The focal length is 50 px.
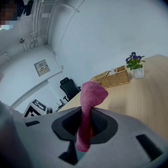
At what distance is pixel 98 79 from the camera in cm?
36.9

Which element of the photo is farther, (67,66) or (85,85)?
(67,66)

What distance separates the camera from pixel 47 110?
5.99 inches

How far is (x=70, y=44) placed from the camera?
1036 mm

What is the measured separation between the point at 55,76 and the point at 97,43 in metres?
1.885

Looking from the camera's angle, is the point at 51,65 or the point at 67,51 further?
the point at 51,65

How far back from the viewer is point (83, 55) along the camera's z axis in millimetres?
985

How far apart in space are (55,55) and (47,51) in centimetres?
44.7

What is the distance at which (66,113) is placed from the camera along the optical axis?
7.0 cm

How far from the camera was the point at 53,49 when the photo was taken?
1.694 meters

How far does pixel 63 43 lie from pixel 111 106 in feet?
5.857

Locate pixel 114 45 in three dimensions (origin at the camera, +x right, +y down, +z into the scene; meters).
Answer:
(0.434, -0.551, 0.514)

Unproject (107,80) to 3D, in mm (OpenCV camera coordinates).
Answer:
(169, -24, 334)

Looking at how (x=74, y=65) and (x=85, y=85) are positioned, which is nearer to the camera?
(x=85, y=85)

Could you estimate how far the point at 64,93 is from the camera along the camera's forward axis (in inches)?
77.10

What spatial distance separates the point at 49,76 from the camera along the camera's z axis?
170.9cm

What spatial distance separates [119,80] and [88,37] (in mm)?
922
